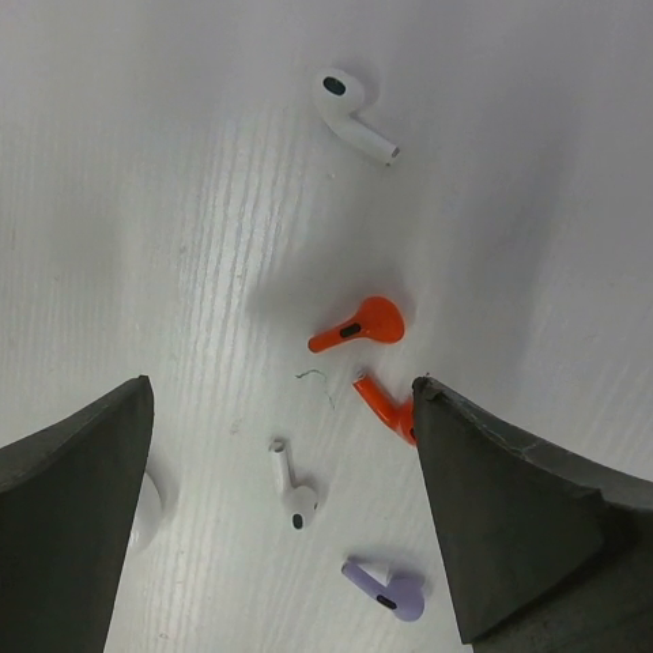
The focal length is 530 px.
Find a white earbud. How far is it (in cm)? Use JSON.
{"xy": [338, 94], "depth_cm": 14.3}
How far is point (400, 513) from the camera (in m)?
0.197
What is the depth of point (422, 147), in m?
0.155
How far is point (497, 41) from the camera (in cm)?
14.2
